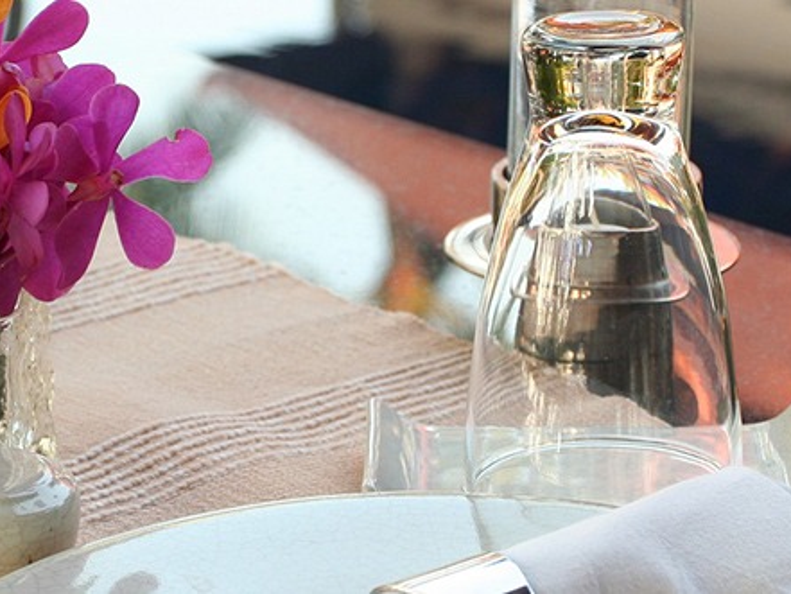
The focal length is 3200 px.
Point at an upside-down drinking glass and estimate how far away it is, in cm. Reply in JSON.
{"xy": [599, 322], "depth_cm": 85.4}
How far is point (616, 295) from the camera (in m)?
0.86
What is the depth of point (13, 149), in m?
0.83
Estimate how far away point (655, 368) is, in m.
0.86
